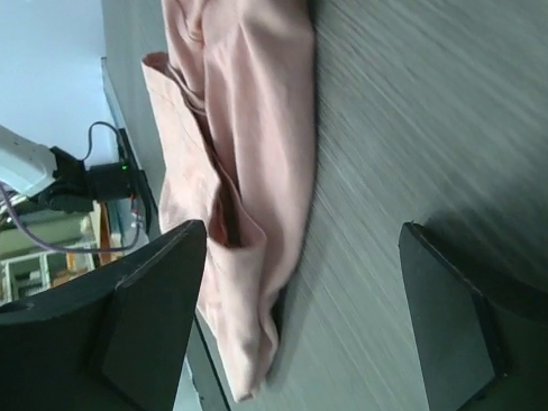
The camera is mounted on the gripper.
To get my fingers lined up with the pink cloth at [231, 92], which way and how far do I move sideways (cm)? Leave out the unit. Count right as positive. -3.8
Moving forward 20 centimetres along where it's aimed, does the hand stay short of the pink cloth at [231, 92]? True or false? False
